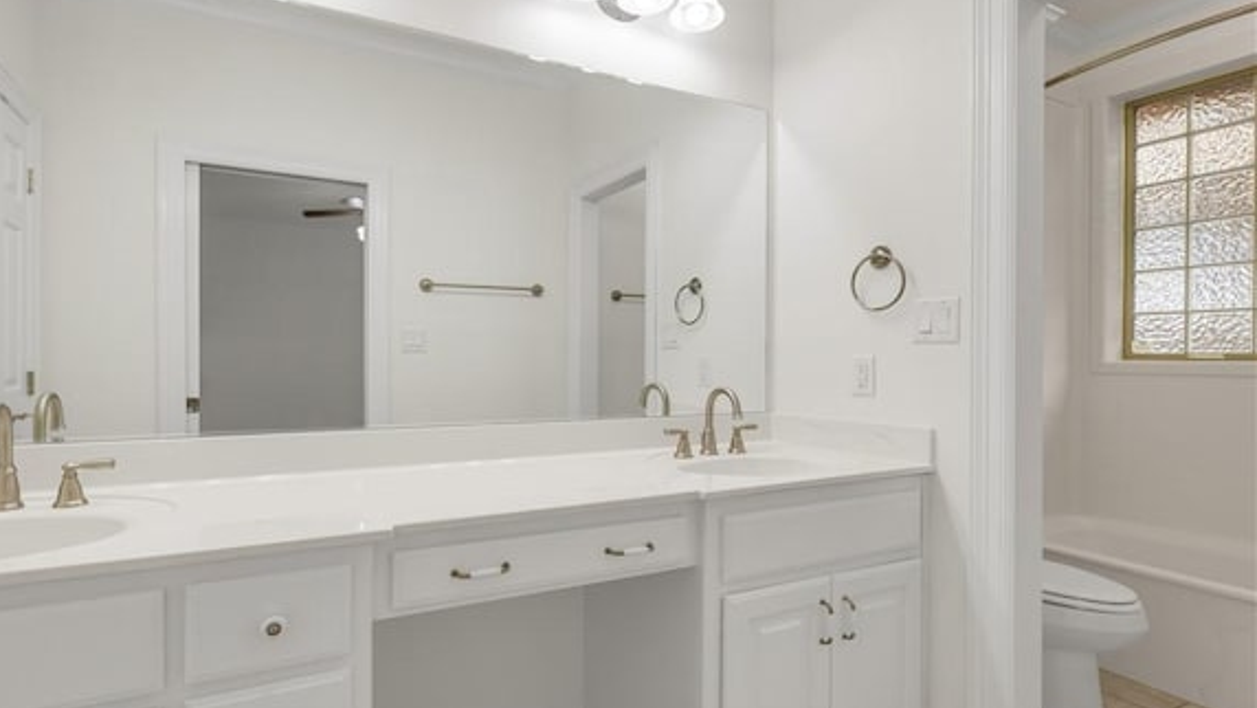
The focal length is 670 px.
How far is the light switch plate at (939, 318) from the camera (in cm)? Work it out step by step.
Endpoints: (936, 297), (936, 344)
Physical size ≈ 11.8 cm
Size in pixels = 344 − 297 = 47 px
Distance = focal length × physical size ÷ size in pixels = 670 × 11.8 ÷ 47 = 168.2 cm
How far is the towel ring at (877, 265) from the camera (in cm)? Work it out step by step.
Endpoints: (855, 303), (902, 261)
Physical size ≈ 17.2 cm
Size in pixels = √((902 − 855)² + (303 − 261)²) = 63 px
Distance = focal length × physical size ÷ size in pixels = 670 × 17.2 ÷ 63 = 182.9 cm
